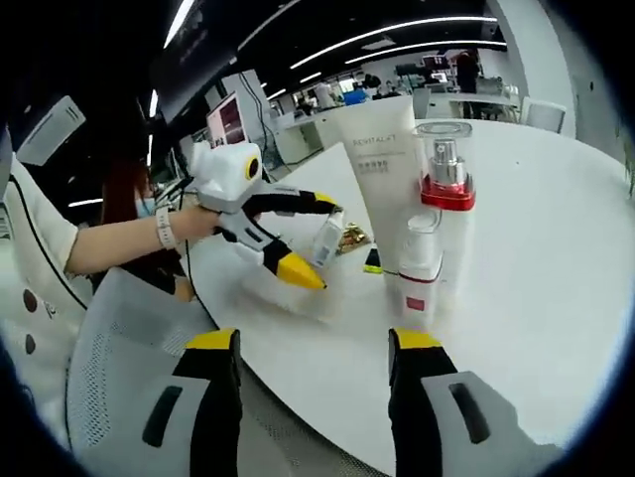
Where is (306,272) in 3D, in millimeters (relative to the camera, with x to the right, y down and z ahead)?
(-8, 32, 197)

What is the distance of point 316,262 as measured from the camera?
0.758 feet

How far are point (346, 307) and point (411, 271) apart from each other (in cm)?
11.8

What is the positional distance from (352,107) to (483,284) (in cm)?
21.4

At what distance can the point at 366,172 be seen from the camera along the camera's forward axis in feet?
0.48

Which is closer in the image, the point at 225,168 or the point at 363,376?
the point at 363,376

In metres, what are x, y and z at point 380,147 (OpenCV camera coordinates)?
(0.045, -0.062, 0.129)

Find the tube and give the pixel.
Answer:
(382,169)

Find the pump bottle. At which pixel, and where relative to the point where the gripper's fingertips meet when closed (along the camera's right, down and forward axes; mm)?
(446,199), offset (68, -79, -21)

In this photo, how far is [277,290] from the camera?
0.29m

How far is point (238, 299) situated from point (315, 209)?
0.588 ft

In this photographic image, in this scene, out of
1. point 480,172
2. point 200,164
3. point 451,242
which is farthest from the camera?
point 480,172

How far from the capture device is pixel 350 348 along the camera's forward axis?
183 mm

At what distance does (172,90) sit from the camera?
1.898ft

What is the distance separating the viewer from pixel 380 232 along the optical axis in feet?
0.57

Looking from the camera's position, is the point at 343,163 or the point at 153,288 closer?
the point at 153,288

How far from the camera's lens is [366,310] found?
21.2 centimetres

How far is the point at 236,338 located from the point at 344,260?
206 millimetres

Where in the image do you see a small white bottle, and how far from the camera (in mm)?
[417,278], 123 mm

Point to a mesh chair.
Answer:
[129,338]

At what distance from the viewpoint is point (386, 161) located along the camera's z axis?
13.2cm
